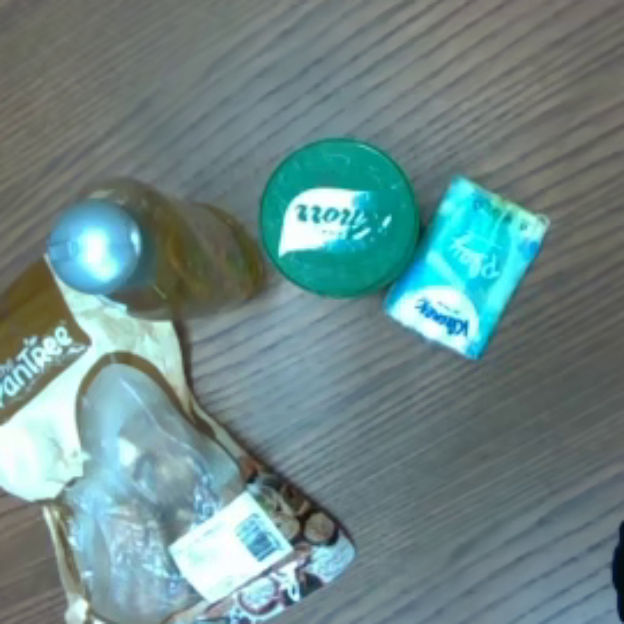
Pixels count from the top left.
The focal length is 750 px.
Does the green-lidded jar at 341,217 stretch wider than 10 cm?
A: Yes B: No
B
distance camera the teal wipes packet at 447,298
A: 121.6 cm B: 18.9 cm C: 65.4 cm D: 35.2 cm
D
